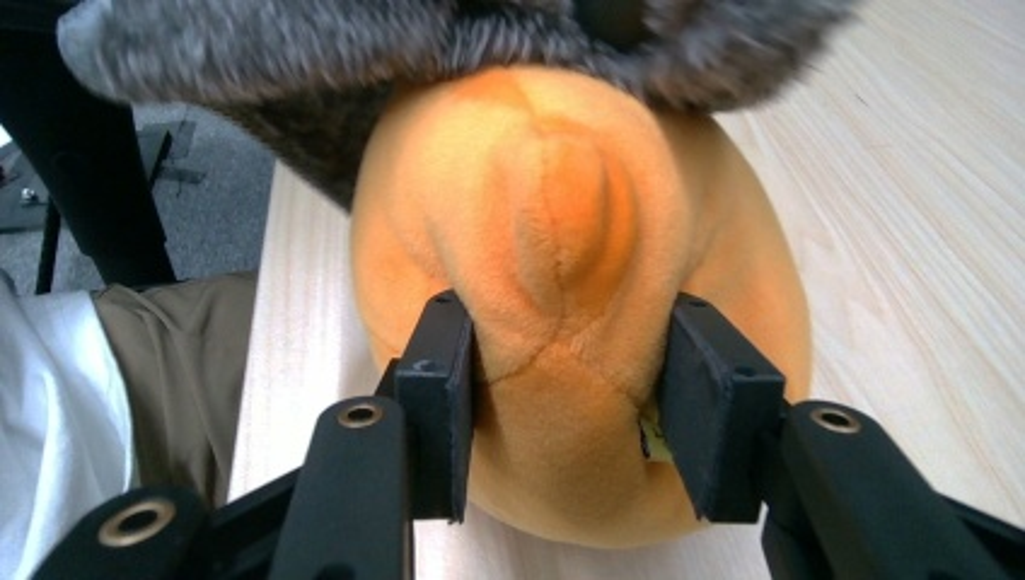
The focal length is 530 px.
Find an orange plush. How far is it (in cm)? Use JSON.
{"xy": [557, 199], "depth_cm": 7.6}
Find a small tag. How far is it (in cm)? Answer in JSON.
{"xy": [656, 453], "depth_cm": 9.2}
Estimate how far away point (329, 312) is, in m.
0.213
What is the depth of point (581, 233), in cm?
7.7
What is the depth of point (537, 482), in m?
0.092
